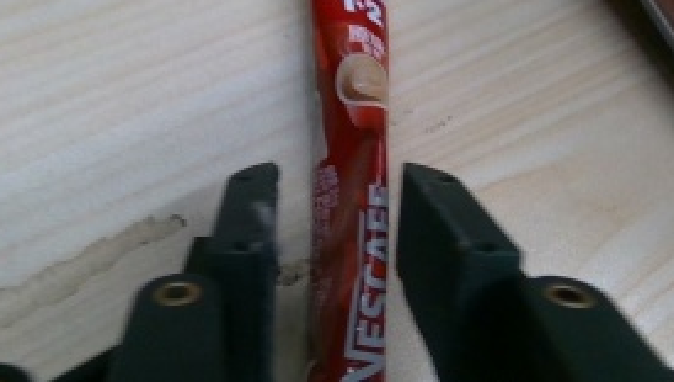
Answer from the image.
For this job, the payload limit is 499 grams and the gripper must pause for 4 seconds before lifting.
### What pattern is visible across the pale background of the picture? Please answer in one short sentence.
The pale background shows a streaked grain pattern.

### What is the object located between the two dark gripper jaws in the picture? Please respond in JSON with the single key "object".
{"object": "Nescafé coffee stick packet"}

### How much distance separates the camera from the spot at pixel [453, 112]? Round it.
14 cm.

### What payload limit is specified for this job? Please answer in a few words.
499 grams

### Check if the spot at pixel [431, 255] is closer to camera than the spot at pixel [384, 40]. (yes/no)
Yes.

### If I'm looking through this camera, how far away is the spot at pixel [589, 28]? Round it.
15 cm.

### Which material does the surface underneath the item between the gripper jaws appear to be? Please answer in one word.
Wood

